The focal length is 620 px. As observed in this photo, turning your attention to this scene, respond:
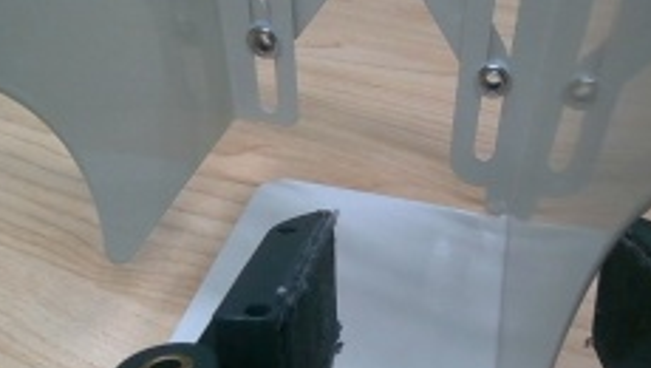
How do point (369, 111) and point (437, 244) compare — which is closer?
point (437, 244)

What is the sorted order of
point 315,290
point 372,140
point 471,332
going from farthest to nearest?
1. point 372,140
2. point 471,332
3. point 315,290

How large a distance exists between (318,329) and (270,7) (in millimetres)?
117

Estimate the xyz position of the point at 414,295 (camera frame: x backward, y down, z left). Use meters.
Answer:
(-0.178, 0.033, -0.026)

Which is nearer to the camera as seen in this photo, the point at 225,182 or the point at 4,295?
the point at 4,295

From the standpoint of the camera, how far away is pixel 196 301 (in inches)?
7.07

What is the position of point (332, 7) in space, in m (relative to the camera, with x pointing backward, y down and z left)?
(-0.357, -0.098, -0.005)

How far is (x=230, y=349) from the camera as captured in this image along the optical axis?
0.074 meters

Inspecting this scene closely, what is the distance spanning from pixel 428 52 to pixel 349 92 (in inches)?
2.35

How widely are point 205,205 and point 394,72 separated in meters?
0.122

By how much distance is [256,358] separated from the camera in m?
0.074

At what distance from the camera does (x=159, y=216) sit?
202 mm

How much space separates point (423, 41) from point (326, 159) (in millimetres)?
119

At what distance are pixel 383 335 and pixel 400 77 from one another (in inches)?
6.08

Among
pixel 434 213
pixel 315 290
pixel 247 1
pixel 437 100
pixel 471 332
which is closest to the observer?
pixel 315 290

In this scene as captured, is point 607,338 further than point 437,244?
No

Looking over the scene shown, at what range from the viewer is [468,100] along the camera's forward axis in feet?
0.560

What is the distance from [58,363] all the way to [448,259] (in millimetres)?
112

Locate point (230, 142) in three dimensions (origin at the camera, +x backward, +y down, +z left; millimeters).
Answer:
(-246, -15, 35)

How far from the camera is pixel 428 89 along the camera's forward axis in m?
0.282

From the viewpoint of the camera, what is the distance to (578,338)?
163mm

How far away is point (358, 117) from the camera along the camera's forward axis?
10.25 inches

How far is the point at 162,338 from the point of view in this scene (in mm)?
169
